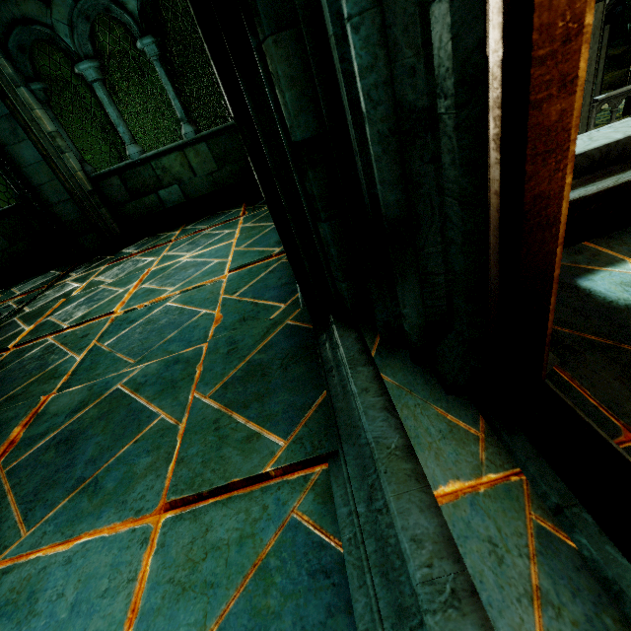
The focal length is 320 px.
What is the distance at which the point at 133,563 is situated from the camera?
1057 mm

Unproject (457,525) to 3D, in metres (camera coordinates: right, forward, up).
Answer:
(0.33, 0.74, -0.49)

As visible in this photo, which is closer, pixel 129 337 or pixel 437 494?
pixel 437 494

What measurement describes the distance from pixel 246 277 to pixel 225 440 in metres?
1.71

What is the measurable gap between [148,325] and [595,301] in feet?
9.37

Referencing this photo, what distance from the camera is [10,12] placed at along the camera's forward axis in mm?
4070

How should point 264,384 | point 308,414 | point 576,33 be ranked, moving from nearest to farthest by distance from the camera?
point 576,33
point 308,414
point 264,384

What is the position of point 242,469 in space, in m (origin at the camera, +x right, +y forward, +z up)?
(-0.28, 1.19, -0.58)

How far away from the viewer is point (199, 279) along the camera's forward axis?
3123mm

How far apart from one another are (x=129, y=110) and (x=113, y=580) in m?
19.0

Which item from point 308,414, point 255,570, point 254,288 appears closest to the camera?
point 255,570

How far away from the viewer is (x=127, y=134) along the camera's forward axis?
4945 mm

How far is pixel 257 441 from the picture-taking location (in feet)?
4.17

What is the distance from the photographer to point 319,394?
1371mm

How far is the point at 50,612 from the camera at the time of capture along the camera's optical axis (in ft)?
3.31

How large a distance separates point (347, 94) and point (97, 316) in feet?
10.6

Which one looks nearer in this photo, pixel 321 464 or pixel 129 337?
pixel 321 464

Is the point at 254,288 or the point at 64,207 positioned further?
the point at 64,207

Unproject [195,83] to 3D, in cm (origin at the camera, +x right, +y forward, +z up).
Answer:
(-1028, 2708, 1993)

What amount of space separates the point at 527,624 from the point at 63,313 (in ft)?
14.3

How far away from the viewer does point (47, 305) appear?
3.96 m

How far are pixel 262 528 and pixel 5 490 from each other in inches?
56.5

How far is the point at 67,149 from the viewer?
4.87 m
